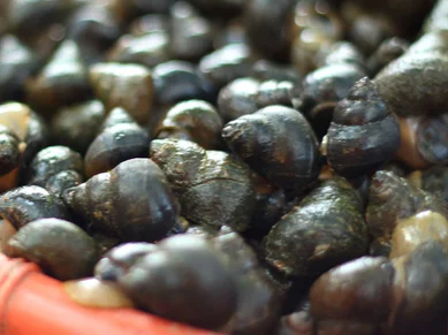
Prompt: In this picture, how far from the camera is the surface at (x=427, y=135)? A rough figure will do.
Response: Around 29 centimeters

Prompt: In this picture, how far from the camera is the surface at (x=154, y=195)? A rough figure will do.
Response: Around 27 centimeters

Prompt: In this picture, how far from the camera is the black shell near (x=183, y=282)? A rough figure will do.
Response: Around 24 centimeters

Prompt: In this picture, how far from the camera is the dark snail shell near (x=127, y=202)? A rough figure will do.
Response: Around 27 centimeters

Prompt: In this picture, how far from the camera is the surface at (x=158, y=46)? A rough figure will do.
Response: Around 34 centimeters

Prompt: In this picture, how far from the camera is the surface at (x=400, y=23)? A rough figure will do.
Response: Around 34 centimeters

